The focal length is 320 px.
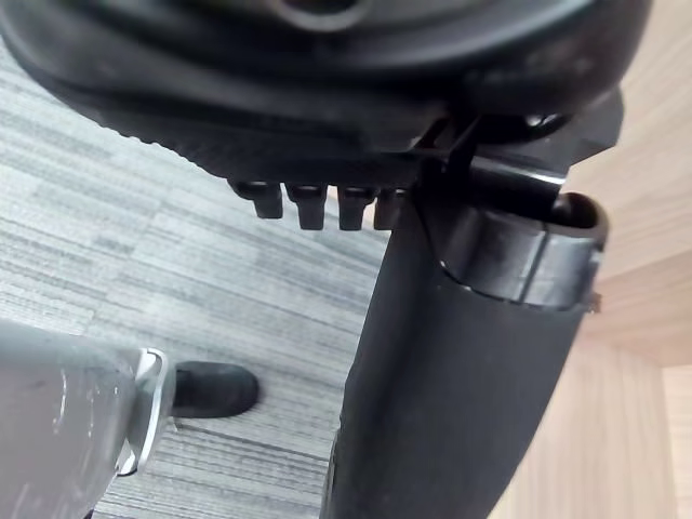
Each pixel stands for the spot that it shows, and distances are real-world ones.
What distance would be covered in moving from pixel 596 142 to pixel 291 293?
1.666ft

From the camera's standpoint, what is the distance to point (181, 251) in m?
0.510

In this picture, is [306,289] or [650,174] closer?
[650,174]

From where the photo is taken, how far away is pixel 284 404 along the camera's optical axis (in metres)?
0.483

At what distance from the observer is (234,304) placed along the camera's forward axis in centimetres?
50.8

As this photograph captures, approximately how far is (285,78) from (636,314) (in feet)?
2.029

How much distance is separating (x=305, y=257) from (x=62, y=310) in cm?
34.4

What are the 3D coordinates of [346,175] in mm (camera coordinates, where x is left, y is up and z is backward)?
(3, 27, -86)

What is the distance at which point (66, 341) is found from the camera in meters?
0.151

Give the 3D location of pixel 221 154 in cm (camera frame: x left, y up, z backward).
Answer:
(2.8, 2.5, -6.7)

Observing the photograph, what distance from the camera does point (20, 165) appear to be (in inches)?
18.77

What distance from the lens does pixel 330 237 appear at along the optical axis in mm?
599

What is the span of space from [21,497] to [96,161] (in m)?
0.562

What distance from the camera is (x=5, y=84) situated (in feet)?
1.661

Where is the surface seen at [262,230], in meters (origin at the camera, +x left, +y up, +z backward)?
(0.169, 0.080, -0.563)

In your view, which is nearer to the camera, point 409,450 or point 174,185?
point 409,450

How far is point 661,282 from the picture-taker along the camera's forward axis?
41.3 cm

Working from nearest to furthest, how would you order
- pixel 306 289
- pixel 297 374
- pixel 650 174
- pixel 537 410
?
pixel 537 410, pixel 650 174, pixel 297 374, pixel 306 289

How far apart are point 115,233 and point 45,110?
248mm

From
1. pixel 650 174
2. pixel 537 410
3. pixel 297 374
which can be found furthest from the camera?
pixel 297 374

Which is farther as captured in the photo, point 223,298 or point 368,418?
point 223,298

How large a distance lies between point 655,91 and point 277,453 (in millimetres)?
577

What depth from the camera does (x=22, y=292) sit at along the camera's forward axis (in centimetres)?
42.9
